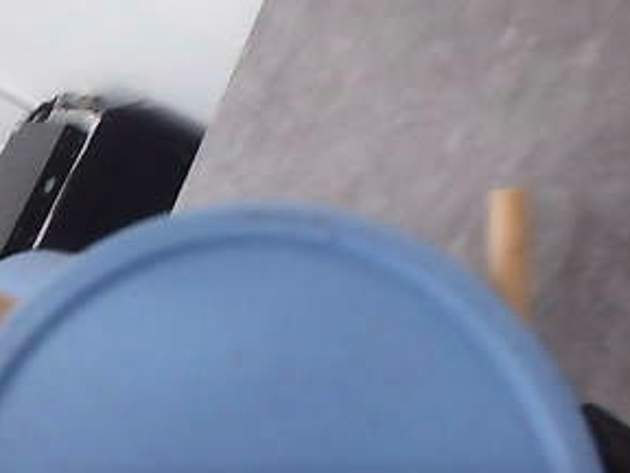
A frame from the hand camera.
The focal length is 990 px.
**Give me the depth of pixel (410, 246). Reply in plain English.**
Around 8.1 centimeters.

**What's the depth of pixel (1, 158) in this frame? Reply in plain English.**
It's 197.0 centimeters away.

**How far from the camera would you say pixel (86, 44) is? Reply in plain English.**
Roughly 154.3 centimeters.

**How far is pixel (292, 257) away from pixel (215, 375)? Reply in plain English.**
1.1 centimeters or so.

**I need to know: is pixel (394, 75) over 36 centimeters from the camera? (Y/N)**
Y

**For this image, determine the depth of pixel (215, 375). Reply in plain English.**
That's 8.1 centimeters.

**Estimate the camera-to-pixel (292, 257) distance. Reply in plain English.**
Approximately 8.1 centimeters.

